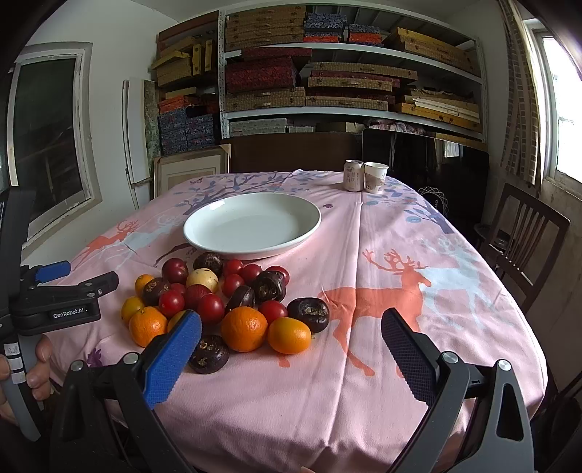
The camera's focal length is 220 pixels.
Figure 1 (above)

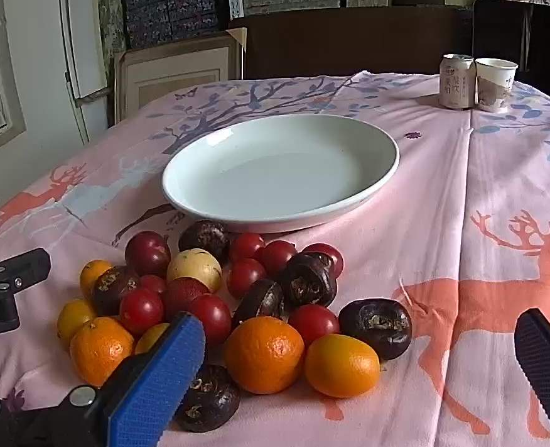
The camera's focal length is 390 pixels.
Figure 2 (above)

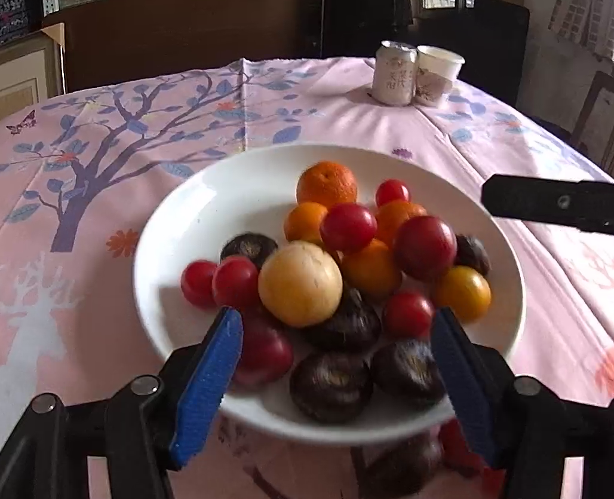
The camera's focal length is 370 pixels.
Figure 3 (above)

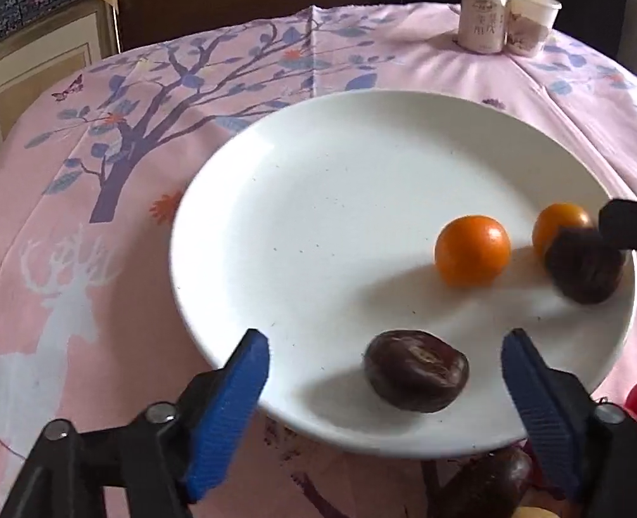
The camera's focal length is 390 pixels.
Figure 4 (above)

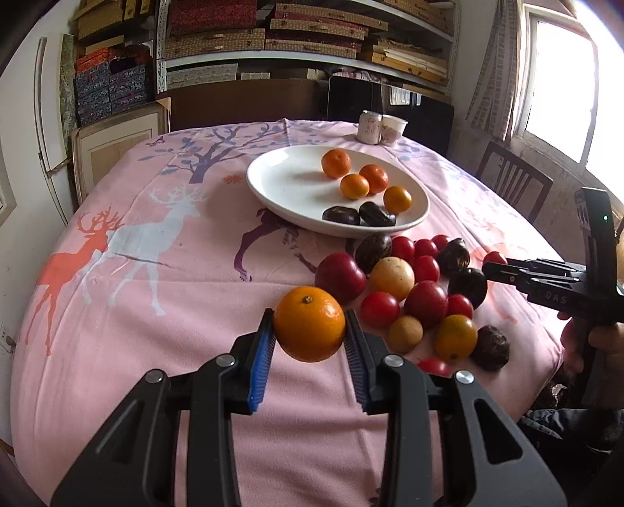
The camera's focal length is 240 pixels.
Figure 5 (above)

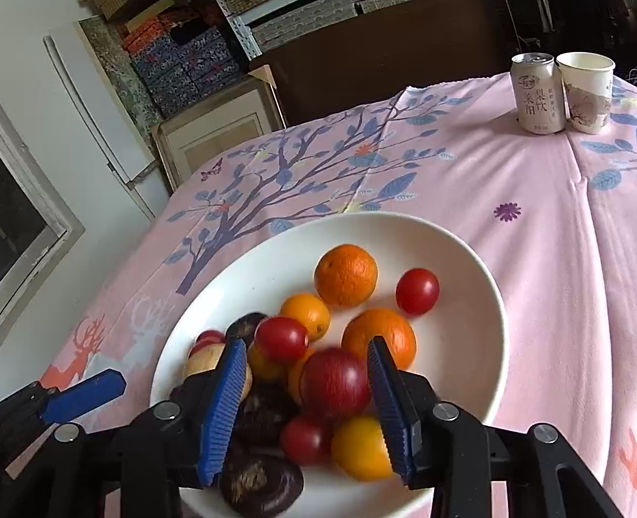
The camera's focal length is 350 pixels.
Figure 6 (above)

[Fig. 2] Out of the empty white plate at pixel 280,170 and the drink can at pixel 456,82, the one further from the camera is the drink can.
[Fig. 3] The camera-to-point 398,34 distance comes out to 111 centimetres.
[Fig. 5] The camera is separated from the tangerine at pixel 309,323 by 10 centimetres.
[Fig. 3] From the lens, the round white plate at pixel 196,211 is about 27 centimetres away.
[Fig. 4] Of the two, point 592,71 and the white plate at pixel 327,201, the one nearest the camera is the white plate at pixel 327,201.
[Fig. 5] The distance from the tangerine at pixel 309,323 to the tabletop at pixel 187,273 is 16 centimetres.
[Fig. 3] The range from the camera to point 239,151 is 39 centimetres.
